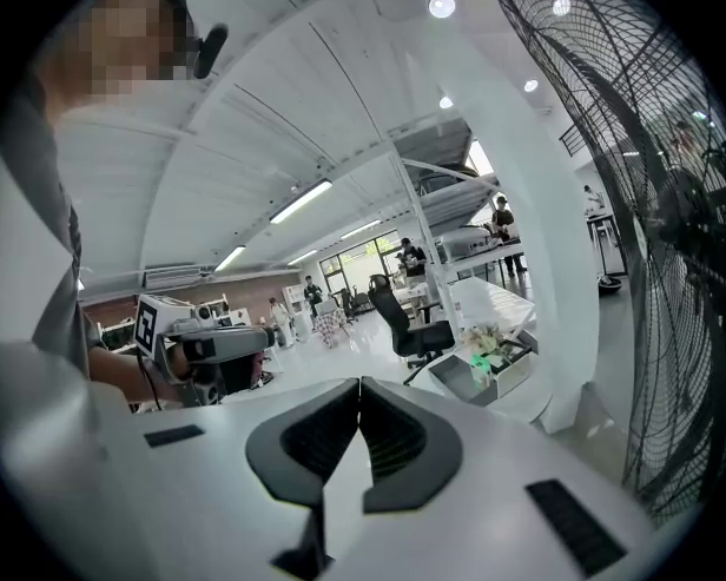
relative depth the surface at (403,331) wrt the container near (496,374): 1.08m
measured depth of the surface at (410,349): 1.33m
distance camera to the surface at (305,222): 3.17m
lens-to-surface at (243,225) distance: 2.46m
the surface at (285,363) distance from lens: 3.03m
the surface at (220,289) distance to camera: 3.57m
